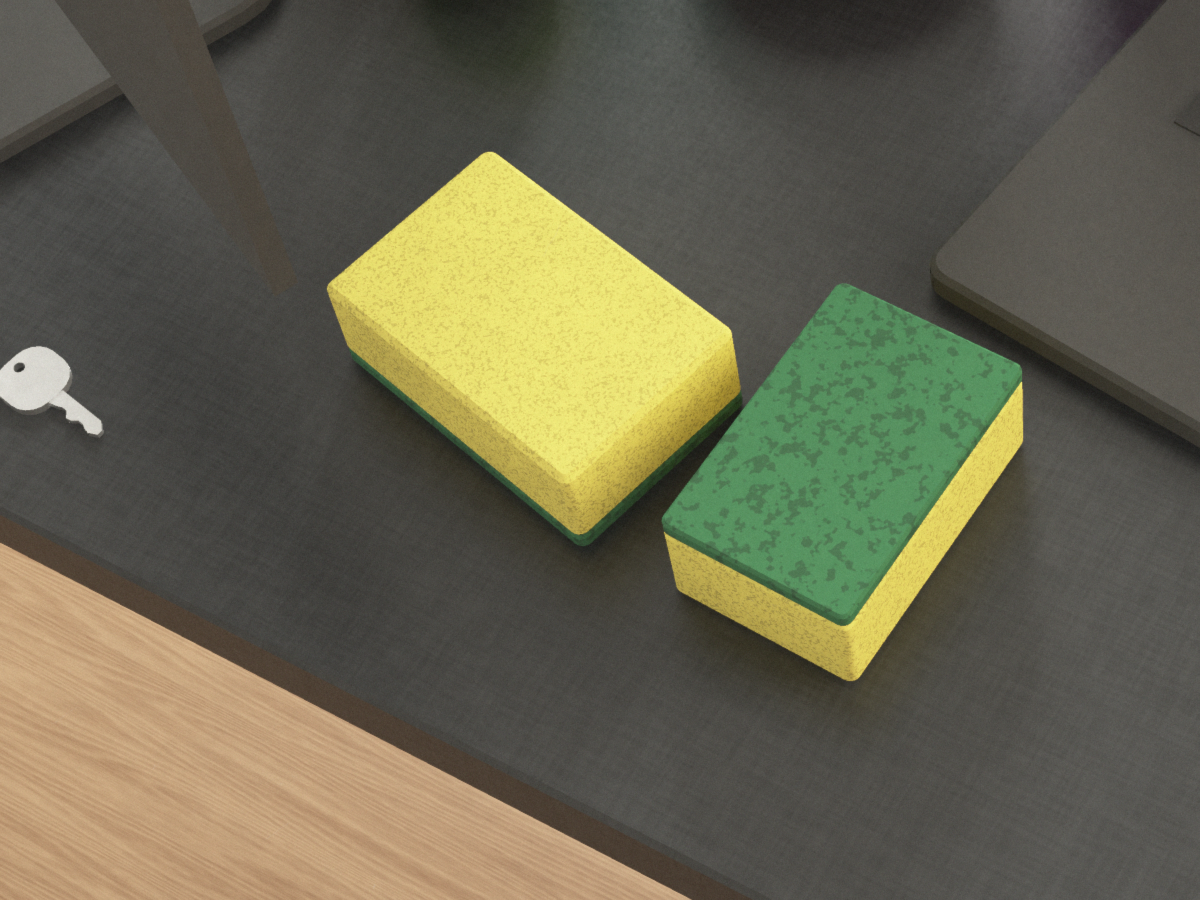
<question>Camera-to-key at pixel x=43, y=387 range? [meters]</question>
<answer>0.909</answer>
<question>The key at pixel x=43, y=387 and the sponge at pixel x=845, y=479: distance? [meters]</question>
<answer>0.274</answer>
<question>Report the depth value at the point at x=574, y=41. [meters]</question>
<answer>0.961</answer>
